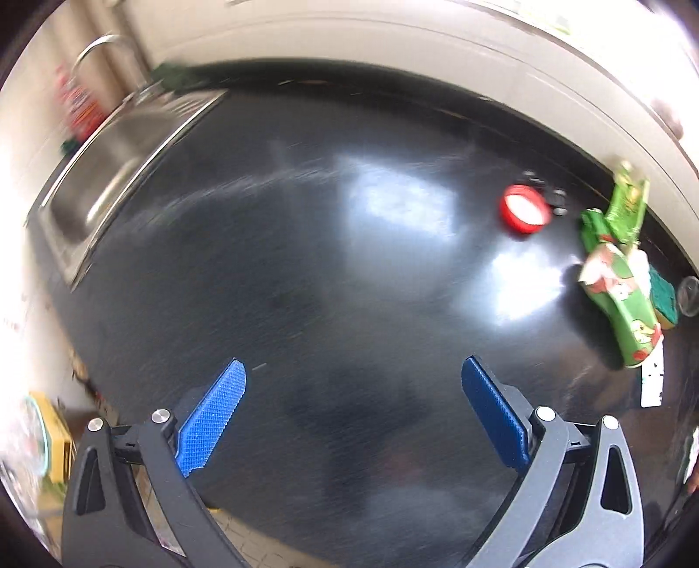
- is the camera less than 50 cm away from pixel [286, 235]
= yes
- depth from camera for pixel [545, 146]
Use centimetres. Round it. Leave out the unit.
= 26
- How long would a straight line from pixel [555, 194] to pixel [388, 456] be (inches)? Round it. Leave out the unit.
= 14
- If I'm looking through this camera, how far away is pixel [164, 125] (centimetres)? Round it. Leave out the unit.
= 33
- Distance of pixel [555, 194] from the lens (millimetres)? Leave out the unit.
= 256
